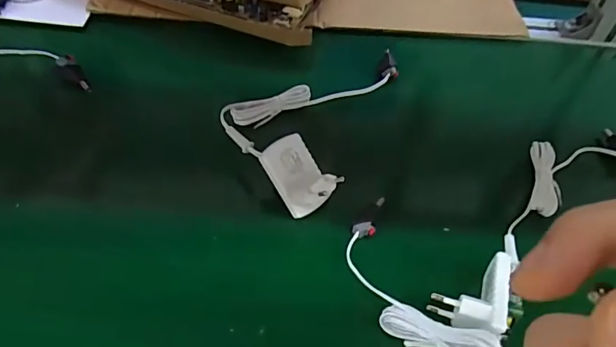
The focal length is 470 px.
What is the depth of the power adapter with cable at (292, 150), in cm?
42.8
